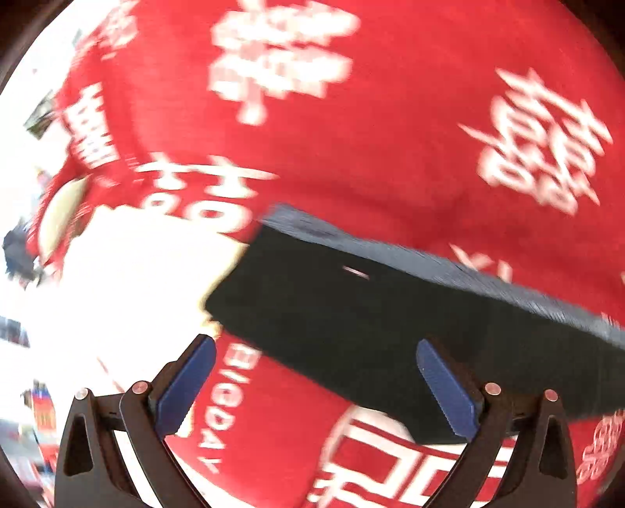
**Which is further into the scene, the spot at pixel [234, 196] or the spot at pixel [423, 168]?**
the spot at pixel [234, 196]

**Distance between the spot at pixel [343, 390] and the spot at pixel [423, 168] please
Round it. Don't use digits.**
ten inches

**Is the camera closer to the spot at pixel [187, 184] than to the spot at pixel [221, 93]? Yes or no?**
no

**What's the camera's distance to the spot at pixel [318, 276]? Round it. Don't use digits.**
twelve inches

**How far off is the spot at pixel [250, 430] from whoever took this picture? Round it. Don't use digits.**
ten inches

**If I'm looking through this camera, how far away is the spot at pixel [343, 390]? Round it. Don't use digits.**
ten inches

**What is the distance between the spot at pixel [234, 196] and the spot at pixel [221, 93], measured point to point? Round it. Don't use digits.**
eight inches

